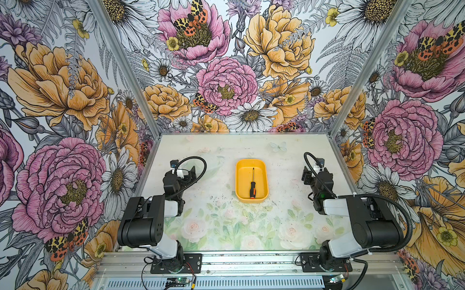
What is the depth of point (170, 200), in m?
0.65
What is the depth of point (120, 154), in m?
0.89
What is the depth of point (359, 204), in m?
0.50
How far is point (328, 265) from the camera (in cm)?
69.6
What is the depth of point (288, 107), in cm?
112.2
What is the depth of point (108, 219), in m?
0.81
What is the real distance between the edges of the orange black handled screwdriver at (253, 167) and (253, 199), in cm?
19.2
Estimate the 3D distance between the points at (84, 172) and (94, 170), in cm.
4.7
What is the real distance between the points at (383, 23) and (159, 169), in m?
1.30
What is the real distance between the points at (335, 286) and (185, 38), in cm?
121.4
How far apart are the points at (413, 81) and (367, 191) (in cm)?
53.9
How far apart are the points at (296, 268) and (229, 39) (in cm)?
103.0
